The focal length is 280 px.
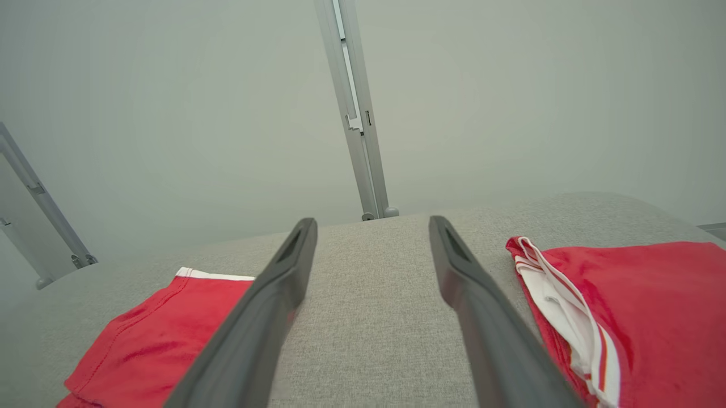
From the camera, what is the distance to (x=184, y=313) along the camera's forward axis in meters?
0.267

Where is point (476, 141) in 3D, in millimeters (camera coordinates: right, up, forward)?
(272, 147, 672)

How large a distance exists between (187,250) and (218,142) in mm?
332

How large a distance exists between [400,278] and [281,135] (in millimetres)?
528

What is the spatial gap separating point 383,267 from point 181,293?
0.220 m

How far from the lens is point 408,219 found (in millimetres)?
458

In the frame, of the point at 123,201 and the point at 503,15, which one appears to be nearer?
the point at 503,15

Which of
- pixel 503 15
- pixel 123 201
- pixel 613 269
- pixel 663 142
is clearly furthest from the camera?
pixel 123 201

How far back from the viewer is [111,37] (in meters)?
0.629

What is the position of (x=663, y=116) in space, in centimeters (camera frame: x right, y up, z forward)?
(68.0, 19.7, 60.2)

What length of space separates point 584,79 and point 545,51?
11.0 centimetres

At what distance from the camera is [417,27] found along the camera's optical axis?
0.584 metres

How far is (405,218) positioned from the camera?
46.6 cm

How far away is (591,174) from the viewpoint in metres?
0.676

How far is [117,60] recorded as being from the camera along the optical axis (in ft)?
2.141

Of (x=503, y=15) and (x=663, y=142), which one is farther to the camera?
(x=663, y=142)

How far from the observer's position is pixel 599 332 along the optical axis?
0.182m

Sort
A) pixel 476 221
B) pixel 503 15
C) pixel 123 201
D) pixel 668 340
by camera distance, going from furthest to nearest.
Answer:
pixel 123 201 > pixel 503 15 > pixel 476 221 > pixel 668 340

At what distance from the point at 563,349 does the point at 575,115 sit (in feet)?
2.037

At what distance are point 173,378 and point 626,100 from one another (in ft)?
2.966

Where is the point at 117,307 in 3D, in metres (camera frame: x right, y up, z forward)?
(-0.332, -0.142, 0.366)

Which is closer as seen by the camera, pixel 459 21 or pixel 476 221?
pixel 476 221

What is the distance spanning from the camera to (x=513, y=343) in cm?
6.1
